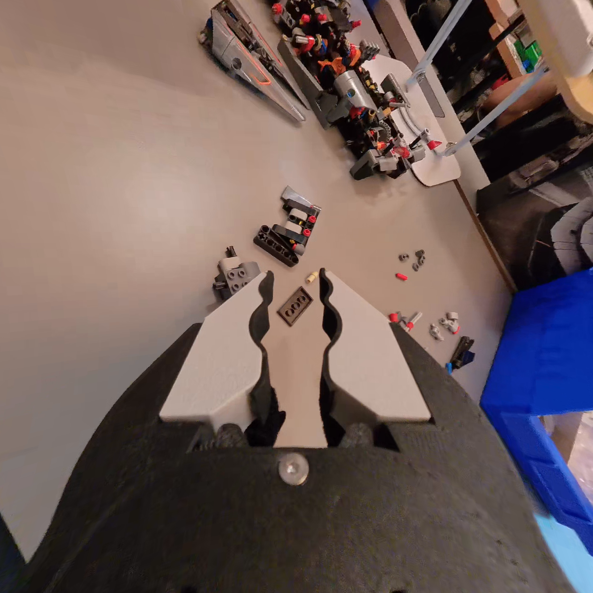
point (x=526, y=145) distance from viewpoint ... 71.7 centimeters
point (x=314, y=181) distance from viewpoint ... 25.1 centimeters
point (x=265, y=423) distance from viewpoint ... 16.2 centimeters
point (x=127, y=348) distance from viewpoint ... 13.7 centimeters
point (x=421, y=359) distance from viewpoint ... 7.9 centimeters
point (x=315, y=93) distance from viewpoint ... 26.7 centimeters
